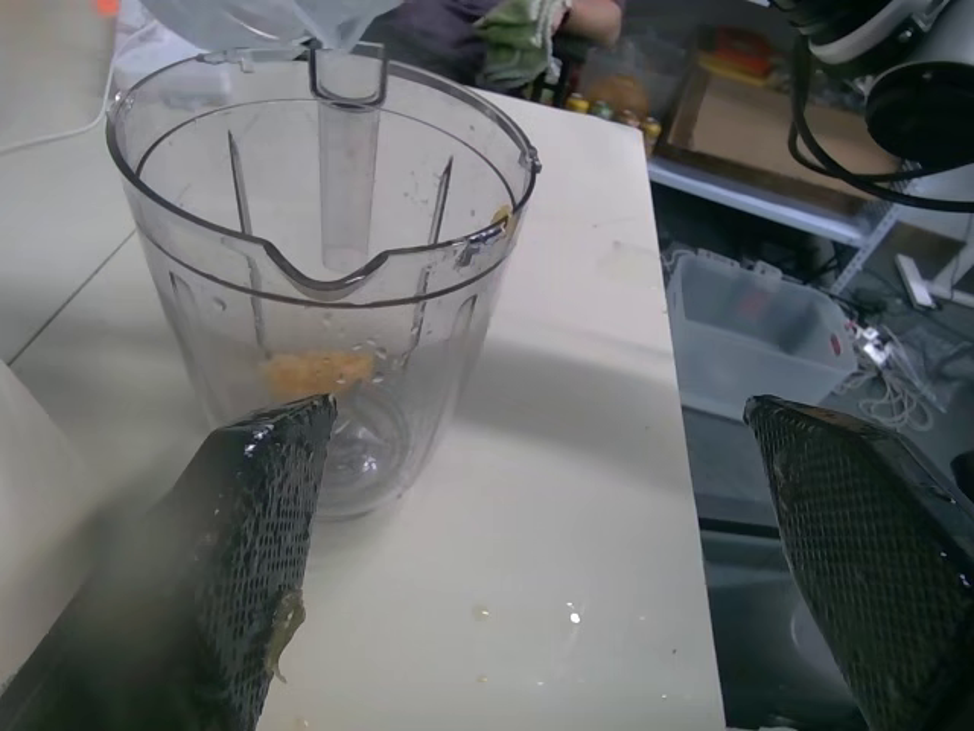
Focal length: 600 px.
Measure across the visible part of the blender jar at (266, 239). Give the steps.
Physical span ≈ 12.1 cm
Edges: (119, 167), (480, 344)
Span in pixels = √((480 − 119)² + (344 − 167)²) = 402 px
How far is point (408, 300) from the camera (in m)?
0.164
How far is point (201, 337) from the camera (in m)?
0.172
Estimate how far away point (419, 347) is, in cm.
19.0
